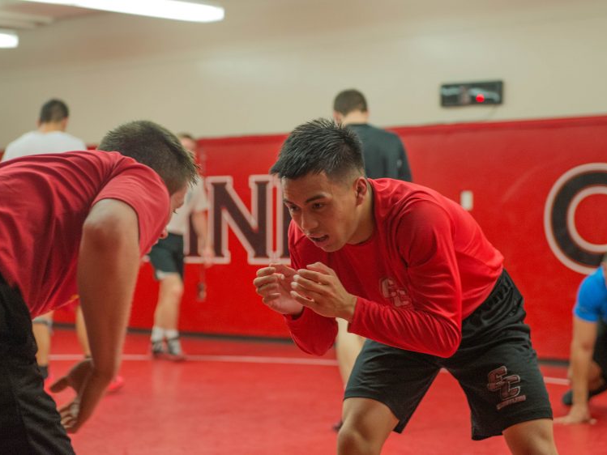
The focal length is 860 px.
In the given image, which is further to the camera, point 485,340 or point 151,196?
point 485,340

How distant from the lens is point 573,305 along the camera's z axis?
7.53m

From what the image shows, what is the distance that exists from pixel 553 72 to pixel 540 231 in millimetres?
1411

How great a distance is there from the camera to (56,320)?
1054 cm

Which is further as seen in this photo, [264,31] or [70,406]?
[264,31]

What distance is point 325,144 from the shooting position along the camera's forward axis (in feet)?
8.90

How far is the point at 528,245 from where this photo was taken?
7726 millimetres

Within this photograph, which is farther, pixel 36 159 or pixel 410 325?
pixel 410 325

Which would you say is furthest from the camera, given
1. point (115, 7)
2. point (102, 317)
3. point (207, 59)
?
point (207, 59)

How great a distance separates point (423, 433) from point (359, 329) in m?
2.78

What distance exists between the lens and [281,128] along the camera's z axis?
9.02 metres

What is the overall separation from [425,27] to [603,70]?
1.72 metres

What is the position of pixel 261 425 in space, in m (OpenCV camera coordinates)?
(-0.26, 1.21, 5.25)

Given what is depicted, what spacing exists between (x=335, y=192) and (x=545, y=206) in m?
5.38

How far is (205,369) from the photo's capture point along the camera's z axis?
23.9ft

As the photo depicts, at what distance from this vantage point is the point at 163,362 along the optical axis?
7.63 m

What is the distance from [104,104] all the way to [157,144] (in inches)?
326

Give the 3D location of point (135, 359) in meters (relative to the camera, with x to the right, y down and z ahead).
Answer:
(-1.52, 1.20, 7.76)

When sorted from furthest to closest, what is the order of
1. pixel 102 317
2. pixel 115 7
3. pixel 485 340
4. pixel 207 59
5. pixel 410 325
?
pixel 207 59
pixel 115 7
pixel 485 340
pixel 410 325
pixel 102 317

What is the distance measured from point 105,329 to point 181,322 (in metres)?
7.74

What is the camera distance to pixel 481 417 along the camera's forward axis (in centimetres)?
313

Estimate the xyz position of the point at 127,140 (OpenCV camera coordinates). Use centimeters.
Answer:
(-46, -23, 226)

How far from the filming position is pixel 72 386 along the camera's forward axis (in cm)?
203
